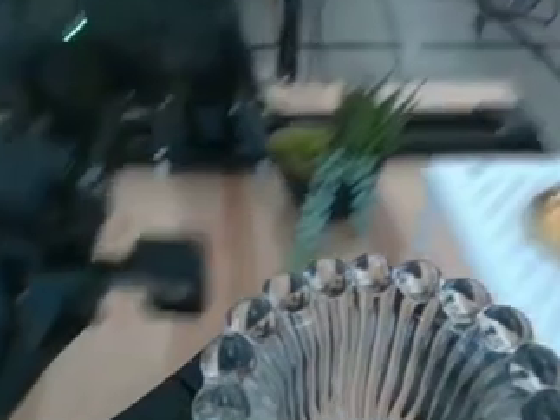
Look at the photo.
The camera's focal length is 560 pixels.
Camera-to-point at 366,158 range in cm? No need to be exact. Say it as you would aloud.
forty-nine centimetres
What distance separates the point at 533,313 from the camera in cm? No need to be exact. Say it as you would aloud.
twenty-five centimetres
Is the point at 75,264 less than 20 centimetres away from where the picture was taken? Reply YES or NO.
NO
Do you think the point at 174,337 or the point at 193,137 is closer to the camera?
the point at 174,337
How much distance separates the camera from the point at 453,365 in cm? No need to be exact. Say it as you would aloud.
eight centimetres
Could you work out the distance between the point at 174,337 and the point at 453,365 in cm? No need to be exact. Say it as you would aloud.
thirty-six centimetres
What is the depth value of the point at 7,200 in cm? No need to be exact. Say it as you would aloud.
twenty-five centimetres
